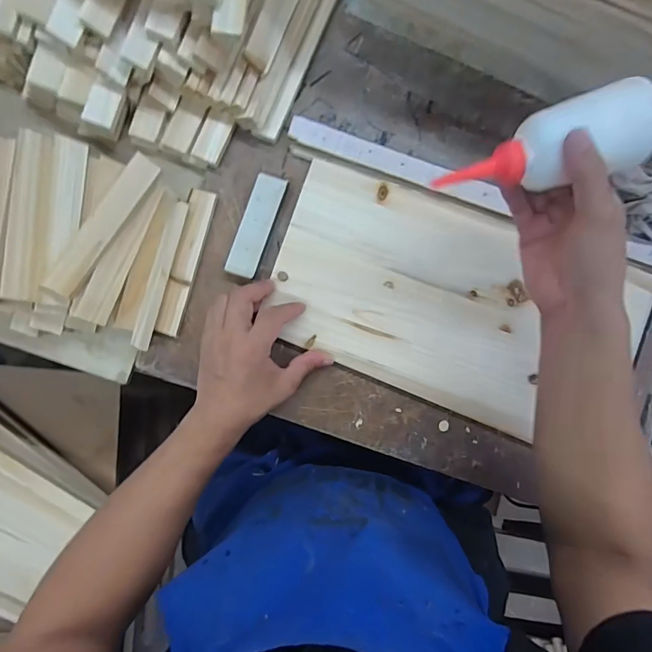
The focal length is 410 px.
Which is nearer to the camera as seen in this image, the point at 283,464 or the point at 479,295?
the point at 479,295

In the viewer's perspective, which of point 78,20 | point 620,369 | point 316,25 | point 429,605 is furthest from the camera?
point 316,25

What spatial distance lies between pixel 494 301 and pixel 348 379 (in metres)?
0.19

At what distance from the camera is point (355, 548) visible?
0.31 metres

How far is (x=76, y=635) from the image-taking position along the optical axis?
0.30 metres

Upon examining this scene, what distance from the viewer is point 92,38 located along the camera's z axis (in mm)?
442

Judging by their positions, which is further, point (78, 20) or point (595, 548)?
point (78, 20)

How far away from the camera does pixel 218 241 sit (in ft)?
1.54

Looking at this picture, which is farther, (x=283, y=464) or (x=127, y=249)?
(x=283, y=464)

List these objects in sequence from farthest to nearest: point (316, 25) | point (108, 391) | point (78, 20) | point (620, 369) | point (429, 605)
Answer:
point (108, 391) > point (316, 25) > point (78, 20) > point (620, 369) > point (429, 605)

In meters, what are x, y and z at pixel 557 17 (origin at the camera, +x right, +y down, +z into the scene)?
(0.245, -0.321, 0.463)

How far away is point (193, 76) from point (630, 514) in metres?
0.57

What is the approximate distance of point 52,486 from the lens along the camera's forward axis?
25.77 inches

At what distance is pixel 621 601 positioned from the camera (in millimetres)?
297

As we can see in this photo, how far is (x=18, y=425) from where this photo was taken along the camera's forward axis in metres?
0.70

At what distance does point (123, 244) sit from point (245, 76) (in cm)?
21.0

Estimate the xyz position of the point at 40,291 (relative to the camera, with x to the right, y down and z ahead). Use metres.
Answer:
(-0.274, -0.030, 0.415)

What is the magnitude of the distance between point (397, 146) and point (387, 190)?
2.30 inches

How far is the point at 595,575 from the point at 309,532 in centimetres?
24.7

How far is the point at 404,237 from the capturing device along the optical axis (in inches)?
18.60

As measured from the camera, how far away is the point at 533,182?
33.3cm

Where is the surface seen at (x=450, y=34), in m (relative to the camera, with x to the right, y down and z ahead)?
(0.145, -0.332, 0.512)

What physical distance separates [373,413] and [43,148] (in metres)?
0.41
